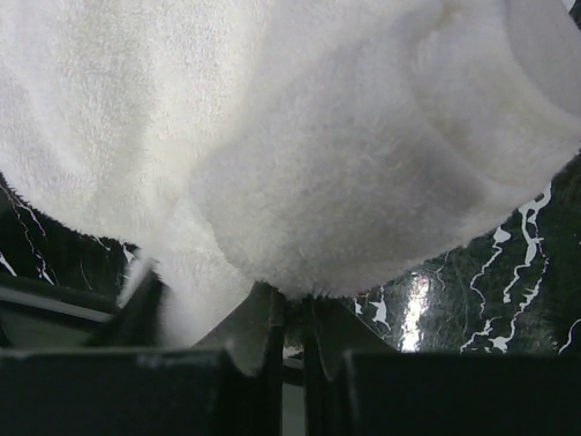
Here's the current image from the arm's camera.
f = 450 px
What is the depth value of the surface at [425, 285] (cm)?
23.4 centimetres

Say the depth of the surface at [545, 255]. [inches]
8.0 inches

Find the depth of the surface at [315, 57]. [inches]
5.1 inches

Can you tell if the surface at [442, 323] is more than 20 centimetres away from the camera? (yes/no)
yes

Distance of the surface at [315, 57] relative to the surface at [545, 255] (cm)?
14.7 centimetres

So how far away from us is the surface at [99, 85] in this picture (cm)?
18.0 centimetres

